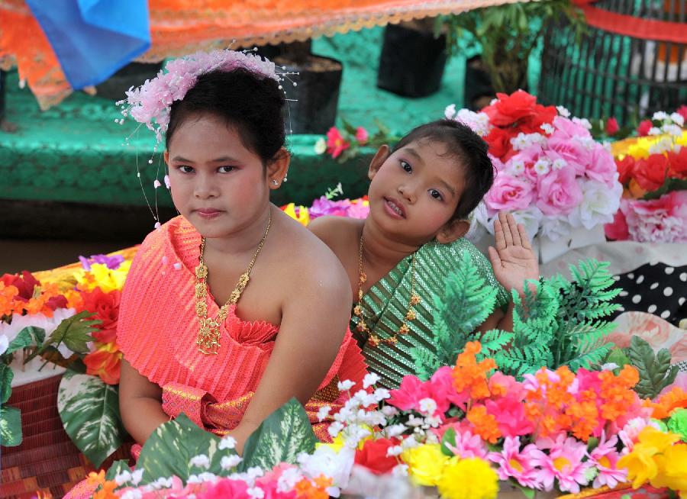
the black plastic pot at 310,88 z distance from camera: 3.01 m
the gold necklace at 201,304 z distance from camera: 1.59 m
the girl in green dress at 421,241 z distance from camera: 1.80 m
